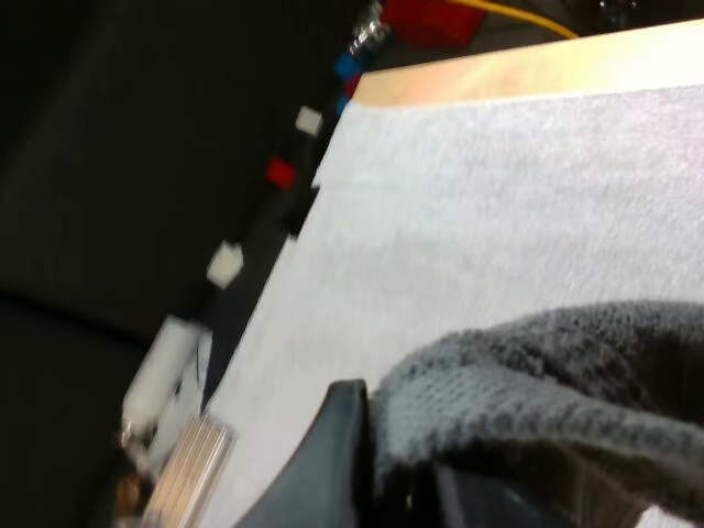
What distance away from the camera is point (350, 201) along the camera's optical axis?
758 mm

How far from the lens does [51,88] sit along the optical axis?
41.44 inches

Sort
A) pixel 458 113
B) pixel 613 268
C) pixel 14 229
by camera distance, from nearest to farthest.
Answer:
pixel 613 268, pixel 458 113, pixel 14 229

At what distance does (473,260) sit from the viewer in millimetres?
592

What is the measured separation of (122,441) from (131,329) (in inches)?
8.68

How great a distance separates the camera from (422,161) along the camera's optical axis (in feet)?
2.28

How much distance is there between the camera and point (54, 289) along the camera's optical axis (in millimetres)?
1144

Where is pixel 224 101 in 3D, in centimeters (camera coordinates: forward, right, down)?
(121.5, -24.3, -31.2)

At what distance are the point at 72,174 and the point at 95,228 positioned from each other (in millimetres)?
99

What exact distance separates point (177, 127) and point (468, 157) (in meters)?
0.69

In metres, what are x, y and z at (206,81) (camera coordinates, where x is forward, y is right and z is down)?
(1.187, -0.271, -0.340)

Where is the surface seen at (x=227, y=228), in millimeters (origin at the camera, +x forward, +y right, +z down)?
(1288, -255, -89)

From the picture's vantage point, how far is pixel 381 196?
2.369 feet

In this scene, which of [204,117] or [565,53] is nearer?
[565,53]

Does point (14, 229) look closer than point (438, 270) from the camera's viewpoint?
No

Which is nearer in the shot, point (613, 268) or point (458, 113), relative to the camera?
point (613, 268)

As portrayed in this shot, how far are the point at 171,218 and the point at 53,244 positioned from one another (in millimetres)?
200

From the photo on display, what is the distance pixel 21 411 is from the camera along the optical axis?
1.17 metres

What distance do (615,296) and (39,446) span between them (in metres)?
1.09

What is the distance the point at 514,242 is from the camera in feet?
1.86

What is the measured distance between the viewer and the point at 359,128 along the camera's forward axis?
80.9 centimetres

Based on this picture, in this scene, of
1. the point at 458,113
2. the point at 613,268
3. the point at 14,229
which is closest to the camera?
the point at 613,268

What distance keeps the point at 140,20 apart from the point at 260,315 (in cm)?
60.3
